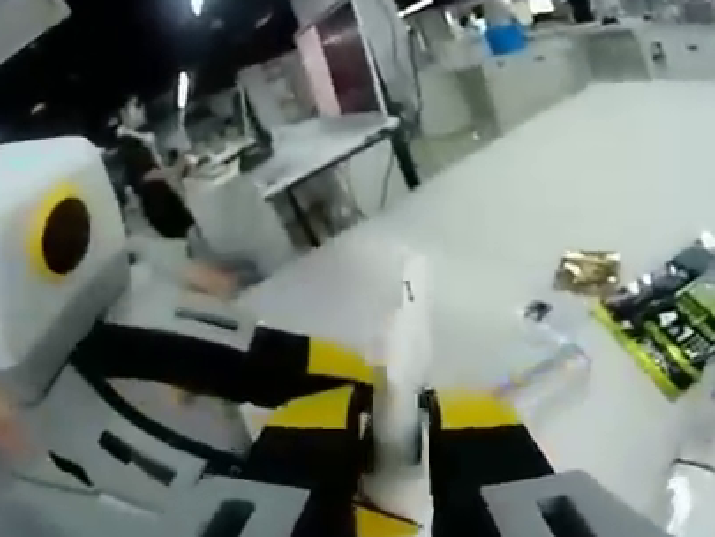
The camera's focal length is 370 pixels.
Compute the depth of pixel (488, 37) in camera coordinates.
2.518 meters.
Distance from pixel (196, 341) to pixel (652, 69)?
2.053 meters.
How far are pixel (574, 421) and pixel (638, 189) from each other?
0.339 meters.
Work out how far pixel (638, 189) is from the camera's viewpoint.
0.373 meters.
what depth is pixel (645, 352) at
0.211 meters.
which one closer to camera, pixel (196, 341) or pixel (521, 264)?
Pixel (196, 341).
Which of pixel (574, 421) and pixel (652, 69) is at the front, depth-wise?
Pixel (574, 421).
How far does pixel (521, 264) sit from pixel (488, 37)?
2.985 meters.
